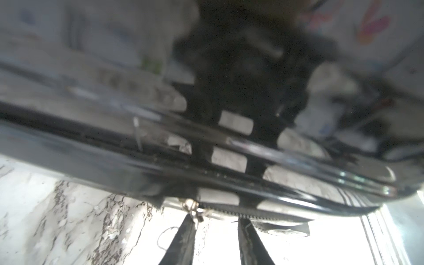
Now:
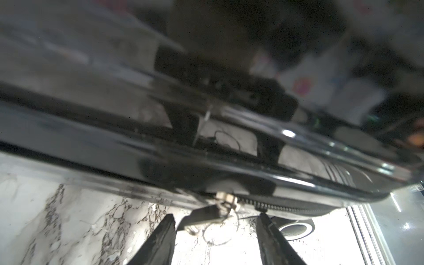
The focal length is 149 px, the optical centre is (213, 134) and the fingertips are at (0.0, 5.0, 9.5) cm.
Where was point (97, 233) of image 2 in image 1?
[99, 214]
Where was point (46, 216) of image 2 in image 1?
[55, 197]
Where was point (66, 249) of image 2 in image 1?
[71, 226]
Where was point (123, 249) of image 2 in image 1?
[123, 229]
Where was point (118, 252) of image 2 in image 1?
[118, 232]
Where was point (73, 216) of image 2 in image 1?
[79, 198]
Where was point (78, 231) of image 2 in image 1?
[83, 211]
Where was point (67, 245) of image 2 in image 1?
[73, 222]
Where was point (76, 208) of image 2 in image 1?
[81, 191]
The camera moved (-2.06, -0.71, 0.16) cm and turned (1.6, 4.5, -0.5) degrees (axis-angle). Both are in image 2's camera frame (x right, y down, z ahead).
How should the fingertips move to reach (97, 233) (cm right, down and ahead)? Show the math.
Match in image 1: (99, 214)
Lens distortion: small
Corrected for the turn = (99, 214) rotated by (-1.6, -4.5, 0.5) degrees = (76, 224)
Parallax in x = 76 - 97 = -21 px
Pixels from centre = 76 - 213 = -137 px
Depth = (focal length · move right - pixels from centre · move ahead) / parallax = (149 · (-2.06) - (-137) · 0.16) / (-21) = (-306.94 - (-21.92)) / (-21) = -285.02 / (-21) = 13.6 cm
Right of the camera ≈ -10.7 cm
Down from the camera ≈ 8.5 cm
Offset = (right, down, depth) - fingertips = (-10.7, 8.5, 13.6) - (0.0, 5.0, 9.5) = (-10.7, 3.5, 4.1) cm
Between the fingers? no
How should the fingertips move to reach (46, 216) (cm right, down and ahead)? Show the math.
Match in image 1: (55, 197)
Lens distortion: small
Corrected for the turn = (55, 197) rotated by (-1.6, -4.5, 0.5) degrees = (25, 207)
Parallax in x = 25 - 46 = -21 px
Pixels from centre = 25 - 213 = -188 px
Depth = (focal length · move right - pixels from centre · move ahead) / parallax = (149 · (-2.06) - (-188) · 0.16) / (-21) = (-306.94 - (-30.08)) / (-21) = -276.86 / (-21) = 13.2 cm
Right of the camera ≈ -15.0 cm
Down from the camera ≈ 6.9 cm
Offset = (right, down, depth) - fingertips = (-15.0, 6.9, 13.2) - (0.0, 5.0, 9.5) = (-15.0, 1.9, 3.7) cm
Between the fingers? no
